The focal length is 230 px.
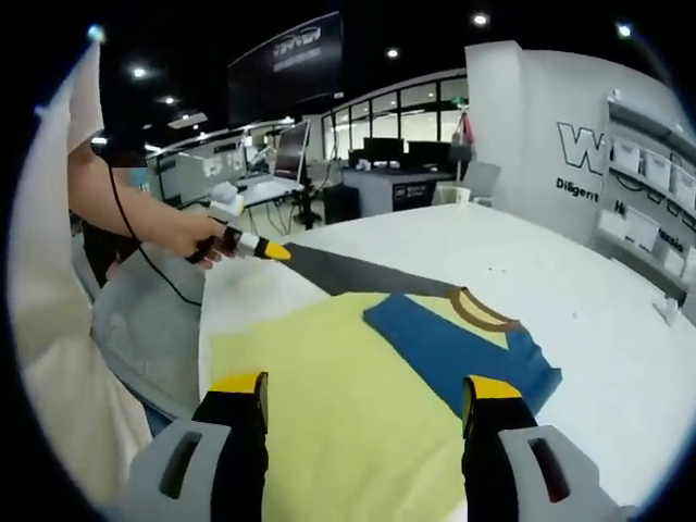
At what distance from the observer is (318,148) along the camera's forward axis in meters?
5.915

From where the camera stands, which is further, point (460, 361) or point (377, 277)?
point (377, 277)

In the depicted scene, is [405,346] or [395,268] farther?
[395,268]

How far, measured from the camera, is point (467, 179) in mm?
2170

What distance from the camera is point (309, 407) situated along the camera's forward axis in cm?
22.3

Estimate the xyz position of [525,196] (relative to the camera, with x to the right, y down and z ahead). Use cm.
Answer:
(181.6, -84.0, 196.0)

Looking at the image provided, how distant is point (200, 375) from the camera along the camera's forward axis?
0.810 ft

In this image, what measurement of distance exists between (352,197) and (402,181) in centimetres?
73.3

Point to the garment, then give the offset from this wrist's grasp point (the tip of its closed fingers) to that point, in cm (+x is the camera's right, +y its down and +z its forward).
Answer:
(326,413), offset (-4.8, 9.9, 8.9)

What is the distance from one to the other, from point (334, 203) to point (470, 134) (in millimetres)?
1882

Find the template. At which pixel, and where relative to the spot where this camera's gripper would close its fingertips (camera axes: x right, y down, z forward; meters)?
(359, 272), offset (-0.014, -0.056, 0.351)

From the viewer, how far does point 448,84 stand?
2610 millimetres

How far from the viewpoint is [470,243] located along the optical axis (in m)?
0.598

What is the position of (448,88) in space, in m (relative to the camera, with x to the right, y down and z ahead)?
(1.432, -3.000, 2.658)

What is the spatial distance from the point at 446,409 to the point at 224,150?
21.793ft

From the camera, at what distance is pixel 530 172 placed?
1809 mm

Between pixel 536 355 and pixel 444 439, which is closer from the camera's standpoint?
pixel 444 439

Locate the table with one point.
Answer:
(609, 315)

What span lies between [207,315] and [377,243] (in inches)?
17.69

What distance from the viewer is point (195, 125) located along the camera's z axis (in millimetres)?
3847
